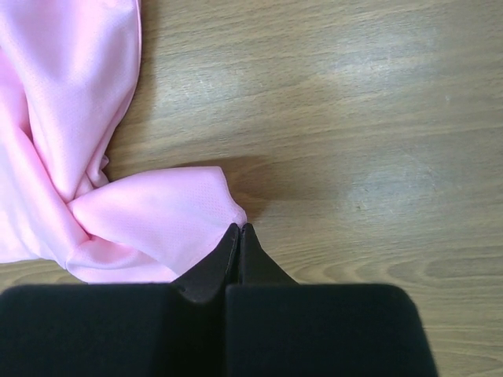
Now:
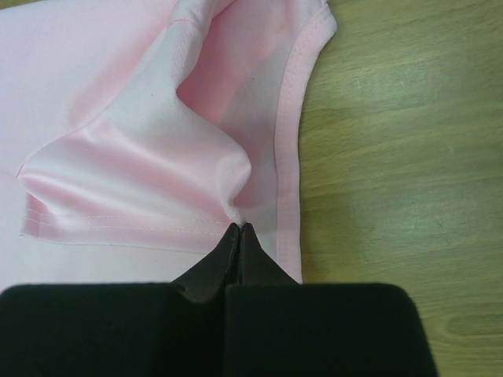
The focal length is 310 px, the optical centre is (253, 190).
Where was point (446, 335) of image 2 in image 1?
[424, 278]
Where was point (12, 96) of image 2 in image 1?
out of view
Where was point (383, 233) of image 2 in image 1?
[376, 181]
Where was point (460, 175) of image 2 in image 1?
[453, 126]
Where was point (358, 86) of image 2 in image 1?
[363, 31]
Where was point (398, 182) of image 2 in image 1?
[394, 131]
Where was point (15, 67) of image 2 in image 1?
out of view
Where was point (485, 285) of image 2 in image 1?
[464, 231]
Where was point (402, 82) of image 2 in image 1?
[406, 30]
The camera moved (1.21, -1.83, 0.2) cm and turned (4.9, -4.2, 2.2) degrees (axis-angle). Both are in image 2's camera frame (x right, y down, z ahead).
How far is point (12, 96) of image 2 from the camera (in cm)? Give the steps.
In image 1: out of view, so can't triangulate
Depth ~ 21.8 cm
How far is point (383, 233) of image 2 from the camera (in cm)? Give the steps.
In image 1: (376, 181)
Lens distortion: small
Without the rotation = (376, 181) rotated by (-4.9, 4.2, -2.2) degrees = (403, 202)
Shift in y = 202 - 233 = -31 px
Pixels from centre = 202 - 190 = 12 px
Depth = (focal length * move down - pixels from centre * move ahead) / shift = (310 * (-1.83) - 12 * 0.2) / (-31) = (-567.3 - 2.4) / (-31) = -569.7 / (-31) = 18.4 cm
